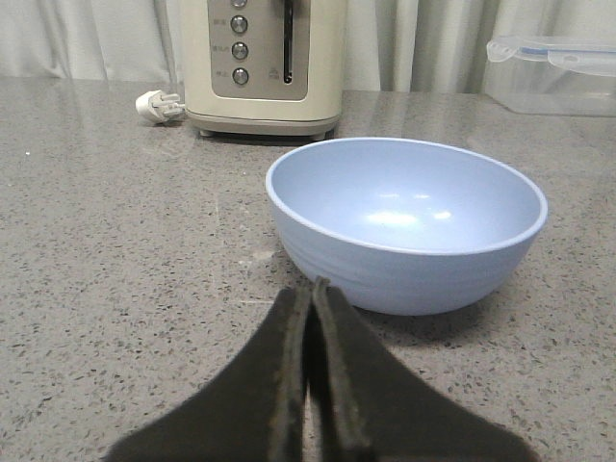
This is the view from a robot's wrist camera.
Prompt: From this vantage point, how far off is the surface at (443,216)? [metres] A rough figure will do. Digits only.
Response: 0.28

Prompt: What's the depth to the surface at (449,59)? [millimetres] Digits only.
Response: 666

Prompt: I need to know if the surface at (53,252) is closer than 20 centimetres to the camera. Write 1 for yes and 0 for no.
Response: 0

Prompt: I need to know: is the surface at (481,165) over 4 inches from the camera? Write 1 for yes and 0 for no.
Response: 1

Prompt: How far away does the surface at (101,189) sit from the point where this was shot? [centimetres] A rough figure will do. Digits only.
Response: 35

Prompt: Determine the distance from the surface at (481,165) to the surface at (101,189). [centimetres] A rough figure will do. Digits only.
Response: 26

